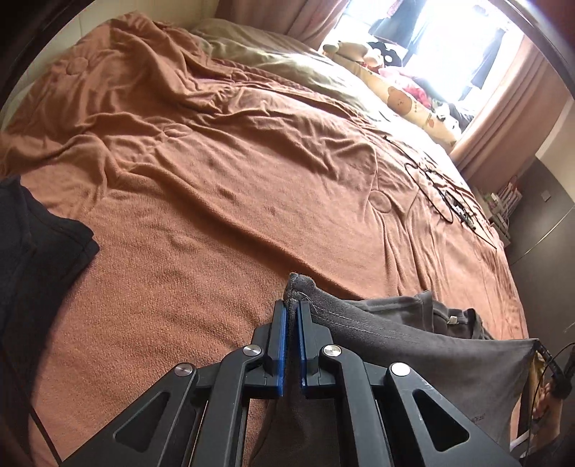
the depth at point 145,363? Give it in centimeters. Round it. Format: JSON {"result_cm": 13}
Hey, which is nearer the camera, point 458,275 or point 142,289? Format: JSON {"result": "point 142,289"}
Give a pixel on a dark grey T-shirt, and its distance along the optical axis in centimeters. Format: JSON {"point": [449, 363], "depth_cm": 16}
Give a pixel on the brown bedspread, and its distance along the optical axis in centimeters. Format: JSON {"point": [223, 187], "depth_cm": 27}
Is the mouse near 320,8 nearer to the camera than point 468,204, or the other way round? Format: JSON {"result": null}
